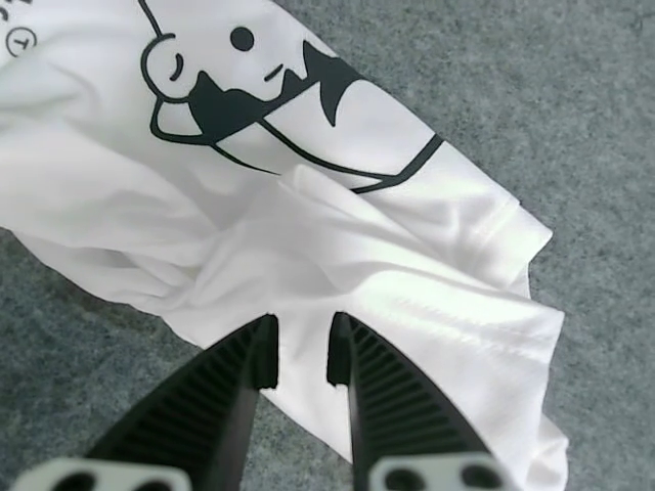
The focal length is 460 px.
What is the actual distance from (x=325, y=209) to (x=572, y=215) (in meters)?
0.112

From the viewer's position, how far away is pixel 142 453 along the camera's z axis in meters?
0.079

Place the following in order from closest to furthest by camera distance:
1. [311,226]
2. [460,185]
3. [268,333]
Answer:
[268,333]
[311,226]
[460,185]

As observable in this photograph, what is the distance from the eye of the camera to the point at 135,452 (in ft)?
0.259

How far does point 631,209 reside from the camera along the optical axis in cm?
19.9

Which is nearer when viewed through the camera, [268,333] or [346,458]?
[268,333]

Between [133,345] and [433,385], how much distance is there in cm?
11.5

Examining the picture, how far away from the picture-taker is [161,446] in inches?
3.19

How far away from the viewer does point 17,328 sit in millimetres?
162

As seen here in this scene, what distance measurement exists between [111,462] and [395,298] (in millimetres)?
91

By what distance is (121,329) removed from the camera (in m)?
0.166

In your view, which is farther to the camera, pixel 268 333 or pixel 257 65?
pixel 257 65

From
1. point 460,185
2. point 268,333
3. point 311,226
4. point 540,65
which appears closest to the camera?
point 268,333

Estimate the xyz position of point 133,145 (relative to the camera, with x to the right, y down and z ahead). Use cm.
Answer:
(-7.1, -3.5, 16.4)

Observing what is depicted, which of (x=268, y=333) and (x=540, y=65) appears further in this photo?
(x=540, y=65)

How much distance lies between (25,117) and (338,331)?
0.133m

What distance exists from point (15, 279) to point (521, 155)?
0.661 ft

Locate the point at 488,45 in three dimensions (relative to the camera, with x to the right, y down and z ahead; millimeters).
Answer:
(68, -88, 204)

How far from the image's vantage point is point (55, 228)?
150 mm

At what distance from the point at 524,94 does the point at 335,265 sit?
0.122 meters

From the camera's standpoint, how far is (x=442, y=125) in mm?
194

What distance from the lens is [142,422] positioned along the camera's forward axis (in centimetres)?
8.5

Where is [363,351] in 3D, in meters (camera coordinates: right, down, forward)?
(0.007, 0.025, 0.110)
